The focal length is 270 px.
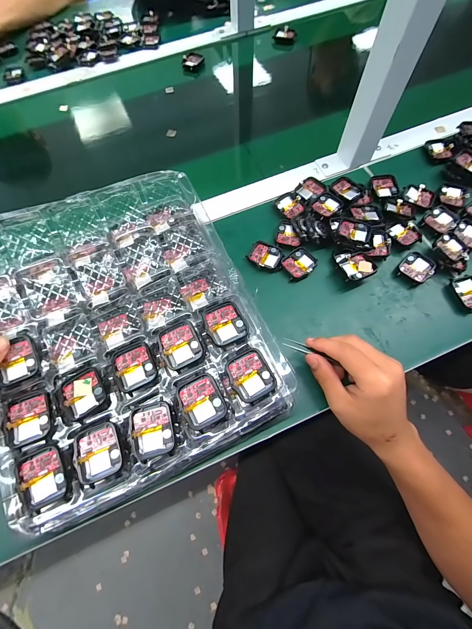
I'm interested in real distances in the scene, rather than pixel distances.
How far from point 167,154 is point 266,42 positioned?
12.95 inches

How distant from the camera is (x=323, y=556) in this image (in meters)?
0.364

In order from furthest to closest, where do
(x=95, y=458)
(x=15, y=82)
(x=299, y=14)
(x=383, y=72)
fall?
(x=299, y=14) > (x=15, y=82) > (x=383, y=72) > (x=95, y=458)

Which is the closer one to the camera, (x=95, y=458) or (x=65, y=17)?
(x=95, y=458)

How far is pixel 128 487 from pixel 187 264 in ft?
0.733

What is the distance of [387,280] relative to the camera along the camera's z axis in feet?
1.186

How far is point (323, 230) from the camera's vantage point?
1.218 ft

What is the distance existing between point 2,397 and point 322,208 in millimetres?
430

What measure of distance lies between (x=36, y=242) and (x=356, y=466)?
46.0cm

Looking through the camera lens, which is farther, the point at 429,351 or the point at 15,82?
the point at 15,82

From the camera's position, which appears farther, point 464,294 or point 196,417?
point 464,294

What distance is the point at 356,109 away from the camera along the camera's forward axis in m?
0.371

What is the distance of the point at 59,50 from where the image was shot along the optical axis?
1.814 ft

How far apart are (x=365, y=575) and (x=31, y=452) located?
404 millimetres

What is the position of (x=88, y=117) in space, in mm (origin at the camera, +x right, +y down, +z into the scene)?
(-293, -391, 539)

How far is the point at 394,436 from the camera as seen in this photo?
0.900 feet

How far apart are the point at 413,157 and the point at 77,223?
1.644 feet

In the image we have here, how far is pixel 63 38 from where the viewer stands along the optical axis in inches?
22.91

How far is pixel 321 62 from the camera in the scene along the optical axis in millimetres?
1011

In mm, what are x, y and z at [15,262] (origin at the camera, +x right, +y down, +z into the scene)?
(-222, -53, 273)

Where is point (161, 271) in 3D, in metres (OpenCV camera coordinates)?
(-0.082, -0.047, 0.298)

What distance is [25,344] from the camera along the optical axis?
10.41 inches

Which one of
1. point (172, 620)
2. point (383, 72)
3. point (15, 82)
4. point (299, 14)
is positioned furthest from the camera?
point (172, 620)
